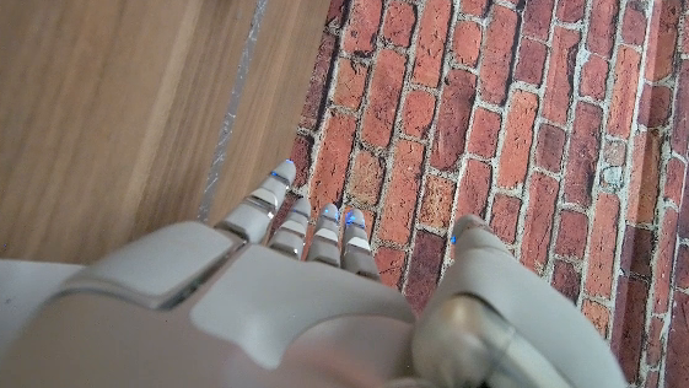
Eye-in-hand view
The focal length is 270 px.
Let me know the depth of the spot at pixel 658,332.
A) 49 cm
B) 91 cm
A)
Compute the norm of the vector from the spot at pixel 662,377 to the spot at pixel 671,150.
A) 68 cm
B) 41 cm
B)
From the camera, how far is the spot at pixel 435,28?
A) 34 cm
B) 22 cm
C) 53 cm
C)
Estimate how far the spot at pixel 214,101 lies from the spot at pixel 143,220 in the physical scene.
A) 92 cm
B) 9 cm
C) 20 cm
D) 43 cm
B)
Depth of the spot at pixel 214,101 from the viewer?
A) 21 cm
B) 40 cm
A)
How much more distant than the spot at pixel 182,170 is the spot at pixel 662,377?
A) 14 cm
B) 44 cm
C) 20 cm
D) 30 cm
D)
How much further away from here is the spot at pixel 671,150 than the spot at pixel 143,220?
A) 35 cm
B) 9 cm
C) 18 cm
A)
